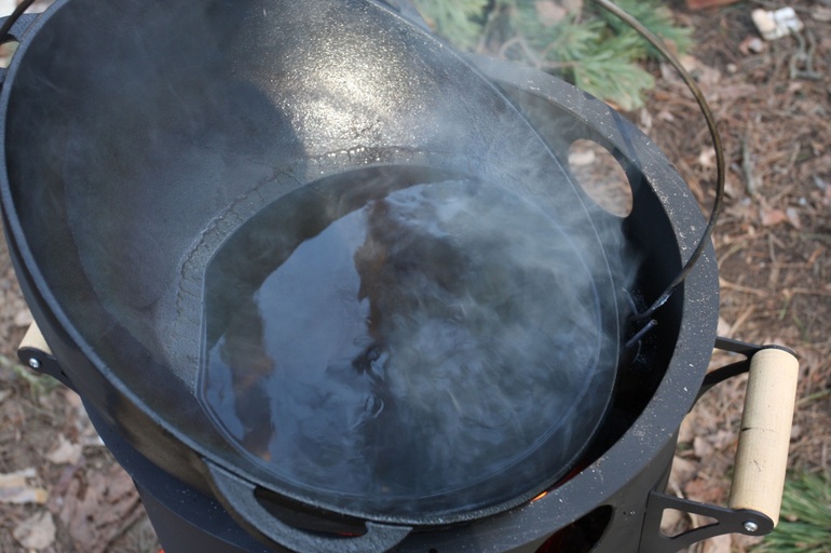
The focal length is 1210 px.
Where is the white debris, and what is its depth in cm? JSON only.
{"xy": [777, 23], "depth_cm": 141.1}
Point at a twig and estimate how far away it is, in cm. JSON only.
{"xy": [749, 164], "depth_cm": 128.2}
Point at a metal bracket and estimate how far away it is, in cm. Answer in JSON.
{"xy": [733, 366], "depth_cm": 81.2}
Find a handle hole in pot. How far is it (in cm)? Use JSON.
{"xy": [309, 516], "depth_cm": 67.5}
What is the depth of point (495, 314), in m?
0.836
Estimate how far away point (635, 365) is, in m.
0.856
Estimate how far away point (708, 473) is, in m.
1.064
